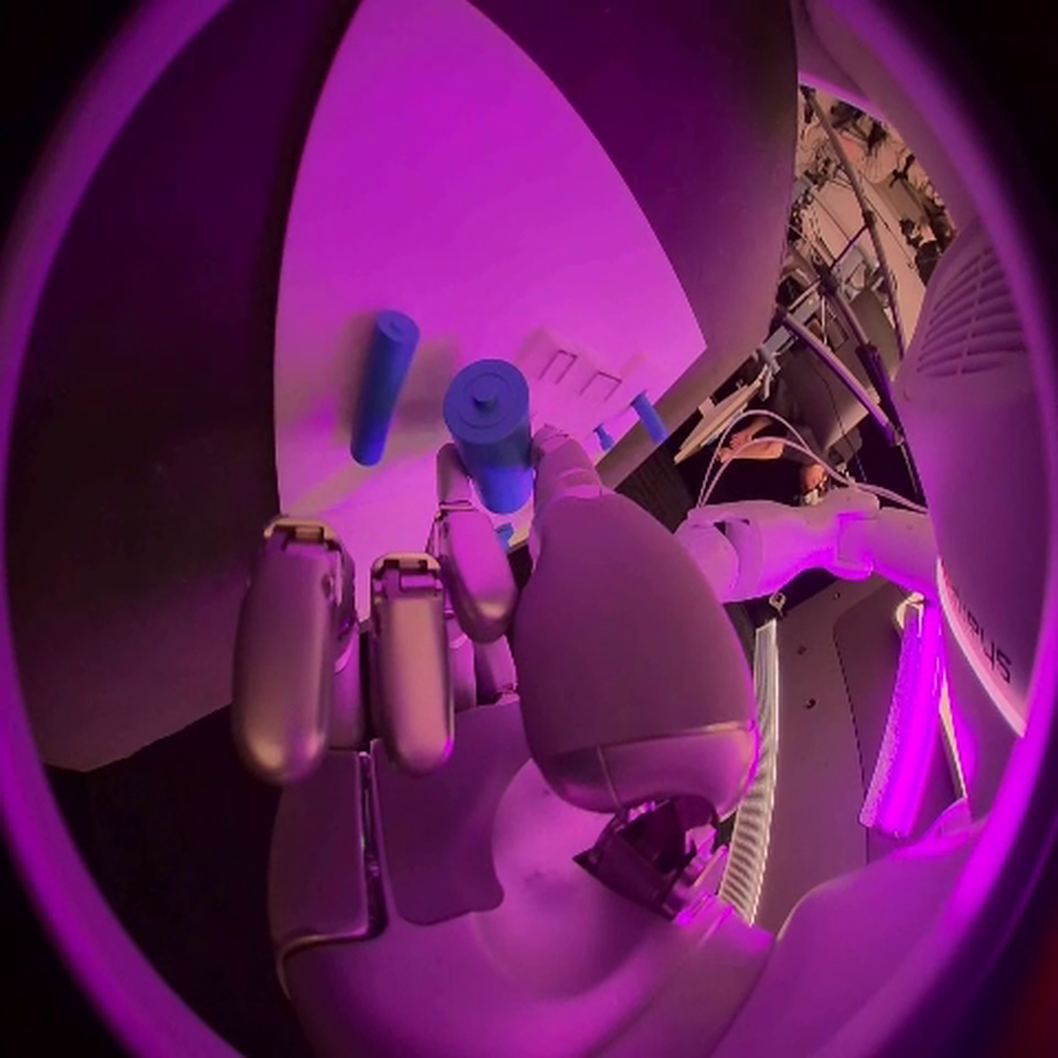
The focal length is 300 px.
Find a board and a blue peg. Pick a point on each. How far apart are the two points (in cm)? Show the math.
Board: at (508, 199), depth: about 7.2 cm
Blue peg: at (382, 386), depth: about 8.5 cm
Offset in the image plane: about 6.2 cm
Depth offset = 8.5 - 7.2 = 1.3 cm
Distance = sqrt(offset in the image plane^2 + depth offset^2) = sqrt(6.2^2 + 1.3^2) = 6.3 cm
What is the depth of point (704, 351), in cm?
31.2
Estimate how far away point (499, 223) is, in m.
0.078
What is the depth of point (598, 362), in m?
0.156
